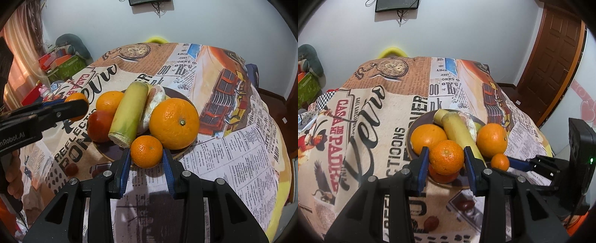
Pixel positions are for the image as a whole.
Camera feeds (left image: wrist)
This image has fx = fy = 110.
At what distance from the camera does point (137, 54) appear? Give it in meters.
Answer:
Roughly 0.406 meters.
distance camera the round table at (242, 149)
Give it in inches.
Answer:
The camera is 5.3 inches from the round table at (242, 149).
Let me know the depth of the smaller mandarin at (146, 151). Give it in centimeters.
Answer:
Estimated at 10.6 centimeters.
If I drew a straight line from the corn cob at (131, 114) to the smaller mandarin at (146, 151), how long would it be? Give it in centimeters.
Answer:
That's roughly 6.3 centimeters.
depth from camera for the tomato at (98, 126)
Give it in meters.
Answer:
Close to 0.151 meters.
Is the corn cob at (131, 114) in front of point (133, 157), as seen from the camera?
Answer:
no
